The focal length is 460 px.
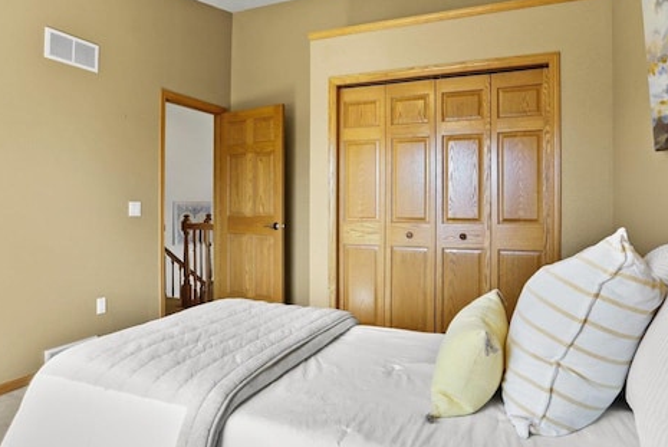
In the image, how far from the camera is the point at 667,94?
1649mm

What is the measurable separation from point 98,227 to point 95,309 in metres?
0.61

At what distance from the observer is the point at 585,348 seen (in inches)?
43.8

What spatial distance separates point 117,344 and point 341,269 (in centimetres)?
212

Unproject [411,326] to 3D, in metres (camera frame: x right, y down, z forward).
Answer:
(0.56, 0.75, 3.38)

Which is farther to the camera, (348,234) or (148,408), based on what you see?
(348,234)

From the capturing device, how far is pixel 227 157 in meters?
4.35

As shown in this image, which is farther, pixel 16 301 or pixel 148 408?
pixel 16 301

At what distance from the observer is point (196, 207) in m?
6.72

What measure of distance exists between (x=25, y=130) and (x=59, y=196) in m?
0.49

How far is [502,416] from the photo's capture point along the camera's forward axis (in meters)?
1.21

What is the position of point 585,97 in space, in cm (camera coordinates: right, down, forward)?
(155, -78, 282)

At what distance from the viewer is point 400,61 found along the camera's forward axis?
327 centimetres

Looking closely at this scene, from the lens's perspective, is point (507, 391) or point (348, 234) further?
point (348, 234)

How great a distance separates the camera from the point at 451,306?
326cm

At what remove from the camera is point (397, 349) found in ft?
5.82

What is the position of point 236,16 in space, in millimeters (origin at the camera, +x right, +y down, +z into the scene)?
(-996, -2108, 4534)

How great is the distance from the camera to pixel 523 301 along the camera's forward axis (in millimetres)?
1277

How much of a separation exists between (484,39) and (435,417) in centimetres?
263

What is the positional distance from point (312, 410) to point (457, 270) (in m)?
2.21

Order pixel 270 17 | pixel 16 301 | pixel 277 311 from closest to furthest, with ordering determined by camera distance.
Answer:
pixel 277 311 → pixel 16 301 → pixel 270 17

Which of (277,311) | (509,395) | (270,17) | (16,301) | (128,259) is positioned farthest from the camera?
(270,17)

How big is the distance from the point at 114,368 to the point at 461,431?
102 centimetres
